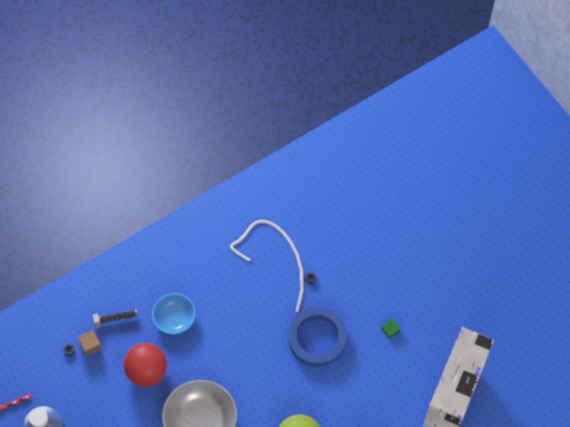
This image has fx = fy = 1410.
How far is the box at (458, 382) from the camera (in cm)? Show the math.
True span ≈ 5.7 cm
Edge pixels: (442, 376), (474, 389)
Span in the image = √((474 − 442)² + (389 − 376)²) = 35 px
Distance = focal length × true span ÷ span in the image = 1410 × 5.7 ÷ 35 = 229.6 cm
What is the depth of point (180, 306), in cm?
257.6
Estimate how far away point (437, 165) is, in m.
2.698
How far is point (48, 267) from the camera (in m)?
3.289
